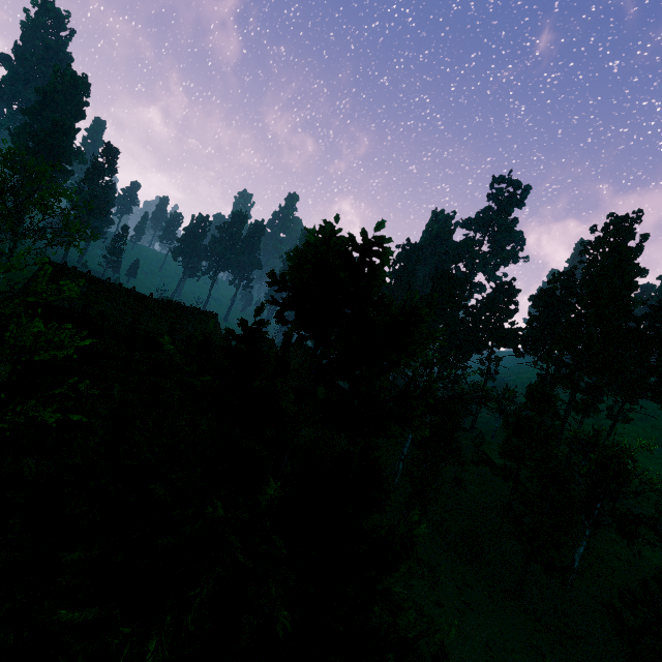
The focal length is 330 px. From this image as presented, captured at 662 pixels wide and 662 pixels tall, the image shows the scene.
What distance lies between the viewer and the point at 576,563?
78.5 ft

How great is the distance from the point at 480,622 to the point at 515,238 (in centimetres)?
7832

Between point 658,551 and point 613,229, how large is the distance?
51.1 meters

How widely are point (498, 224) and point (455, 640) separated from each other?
83.5 meters

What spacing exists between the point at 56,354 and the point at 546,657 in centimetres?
2498

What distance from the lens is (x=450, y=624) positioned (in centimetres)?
1619

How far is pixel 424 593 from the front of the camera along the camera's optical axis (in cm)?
1792

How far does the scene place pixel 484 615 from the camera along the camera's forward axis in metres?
17.8

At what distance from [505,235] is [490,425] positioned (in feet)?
144

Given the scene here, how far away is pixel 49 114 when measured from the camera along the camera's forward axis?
76812mm

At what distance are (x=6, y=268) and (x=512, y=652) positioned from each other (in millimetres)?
25755

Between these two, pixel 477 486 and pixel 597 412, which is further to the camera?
pixel 597 412

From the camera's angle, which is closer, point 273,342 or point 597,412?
point 597,412

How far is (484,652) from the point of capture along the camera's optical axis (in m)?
15.3

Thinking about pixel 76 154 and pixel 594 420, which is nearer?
pixel 594 420

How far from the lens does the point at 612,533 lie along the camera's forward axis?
2945 cm

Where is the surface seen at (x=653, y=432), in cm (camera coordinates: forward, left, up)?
(6156, -5993, -1895)

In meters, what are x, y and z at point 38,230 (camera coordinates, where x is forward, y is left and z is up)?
(34.03, 30.04, 10.37)

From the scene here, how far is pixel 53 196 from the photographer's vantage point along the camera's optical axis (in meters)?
34.7

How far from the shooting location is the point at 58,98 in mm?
77250

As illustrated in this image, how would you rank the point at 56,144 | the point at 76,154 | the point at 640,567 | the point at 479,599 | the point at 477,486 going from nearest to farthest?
the point at 479,599
the point at 640,567
the point at 477,486
the point at 56,144
the point at 76,154

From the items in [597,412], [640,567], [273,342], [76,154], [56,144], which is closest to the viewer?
[640,567]

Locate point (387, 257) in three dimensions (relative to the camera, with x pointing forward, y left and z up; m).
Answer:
(3.27, -0.56, 0.73)
